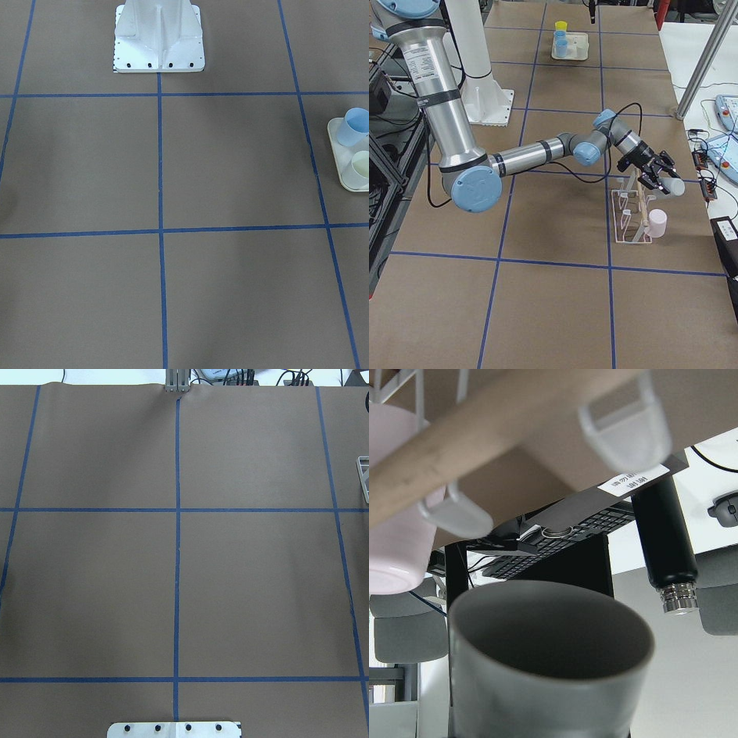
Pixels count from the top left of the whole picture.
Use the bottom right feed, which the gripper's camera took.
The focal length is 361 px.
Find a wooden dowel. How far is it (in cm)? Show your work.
Location: (431, 471)
Edge pixels: (420, 433), (448, 482)
Size in the image = √((448 − 420)² + (482 − 433)²) = 56 px
Actual size ≈ 1.2 cm
Distance from the camera = focal length × actual size / size in the image = 361 × 1.2 / 56 = 7.7 cm
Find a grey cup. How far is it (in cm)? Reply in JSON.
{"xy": [549, 658], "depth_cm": 15.5}
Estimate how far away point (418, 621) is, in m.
1.943
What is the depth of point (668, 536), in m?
0.544
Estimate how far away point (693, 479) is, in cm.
62.2
